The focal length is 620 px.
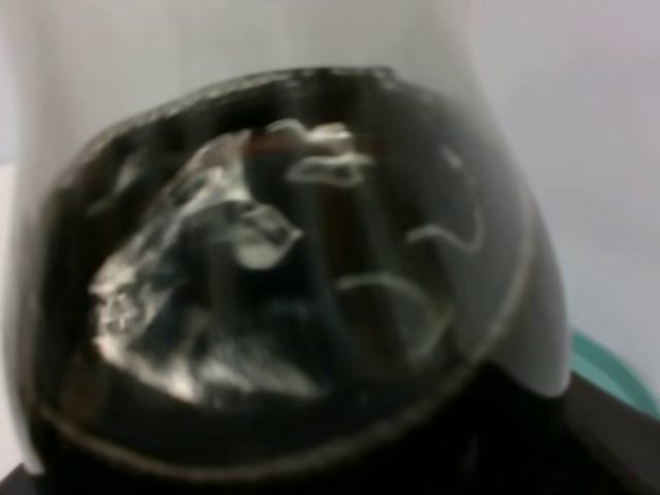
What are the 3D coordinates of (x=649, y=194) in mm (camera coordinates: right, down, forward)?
(201, -35, 392)

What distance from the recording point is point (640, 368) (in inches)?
17.35

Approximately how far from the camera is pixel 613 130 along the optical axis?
395 mm

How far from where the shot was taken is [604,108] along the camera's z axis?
0.394 metres

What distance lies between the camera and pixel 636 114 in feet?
1.245

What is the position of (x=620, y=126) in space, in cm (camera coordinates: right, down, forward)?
(18.2, -7.8, 39.0)

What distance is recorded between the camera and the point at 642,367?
17.32 inches

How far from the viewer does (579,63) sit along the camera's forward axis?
39.6 cm

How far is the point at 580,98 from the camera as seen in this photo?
1.326 ft

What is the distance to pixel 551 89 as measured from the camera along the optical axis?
1.372ft

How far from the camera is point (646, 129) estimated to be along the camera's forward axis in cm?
37.8

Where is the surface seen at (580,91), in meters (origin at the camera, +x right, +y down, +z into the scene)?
(0.162, -0.103, 0.403)
